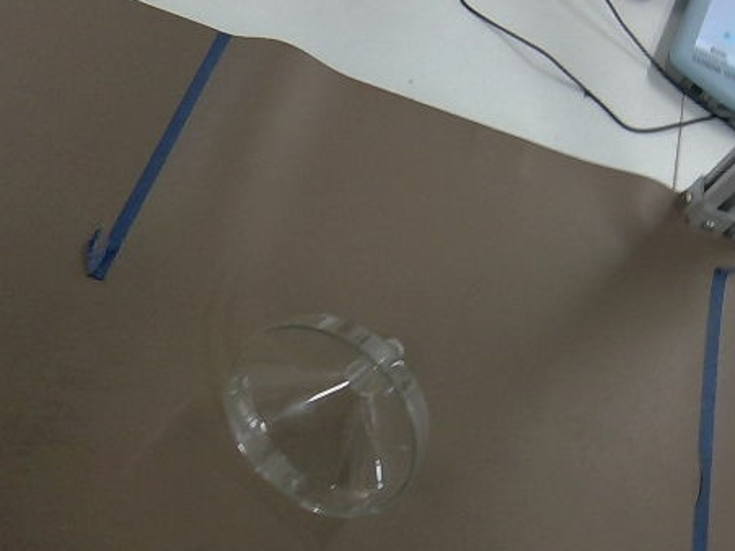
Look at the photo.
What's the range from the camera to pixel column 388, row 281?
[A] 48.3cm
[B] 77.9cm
[A] 48.3cm
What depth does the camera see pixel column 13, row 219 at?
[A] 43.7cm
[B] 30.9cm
[A] 43.7cm
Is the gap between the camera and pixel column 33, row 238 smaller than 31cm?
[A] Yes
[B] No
[B] No
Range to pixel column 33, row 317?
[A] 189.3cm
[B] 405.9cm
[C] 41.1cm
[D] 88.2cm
[C] 41.1cm
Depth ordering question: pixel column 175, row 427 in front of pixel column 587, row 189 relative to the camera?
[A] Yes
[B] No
[A] Yes
